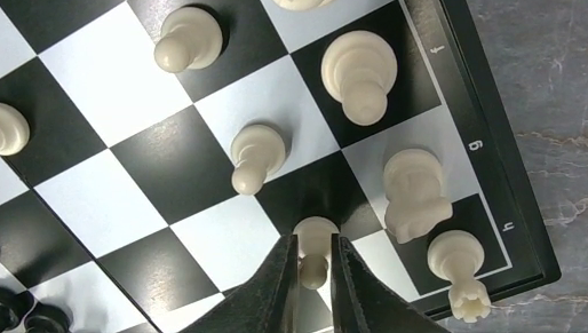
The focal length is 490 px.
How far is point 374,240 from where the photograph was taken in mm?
160

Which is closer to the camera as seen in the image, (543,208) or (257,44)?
(257,44)

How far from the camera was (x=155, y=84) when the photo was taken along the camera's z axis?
5.61 inches

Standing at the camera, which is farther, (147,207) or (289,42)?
(147,207)

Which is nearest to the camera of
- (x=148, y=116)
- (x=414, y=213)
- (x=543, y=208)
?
(x=414, y=213)

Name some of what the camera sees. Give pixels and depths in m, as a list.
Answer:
- cream pawn (315, 260): 0.141 m
- cream knight (412, 193): 0.130 m

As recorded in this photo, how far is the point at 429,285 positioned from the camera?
166 mm

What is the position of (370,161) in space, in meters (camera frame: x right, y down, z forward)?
(0.023, -0.001, 0.147)

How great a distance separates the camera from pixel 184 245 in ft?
0.55

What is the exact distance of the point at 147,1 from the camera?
0.13 m

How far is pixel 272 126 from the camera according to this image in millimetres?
145

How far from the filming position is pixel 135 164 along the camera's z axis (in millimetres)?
155

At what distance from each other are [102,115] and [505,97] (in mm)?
122

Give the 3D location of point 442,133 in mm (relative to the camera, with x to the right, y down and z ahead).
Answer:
(43, -10, 141)

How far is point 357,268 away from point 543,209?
0.09 metres

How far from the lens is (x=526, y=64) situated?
0.15 meters

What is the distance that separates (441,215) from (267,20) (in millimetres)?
68

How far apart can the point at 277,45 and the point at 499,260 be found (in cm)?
10.0
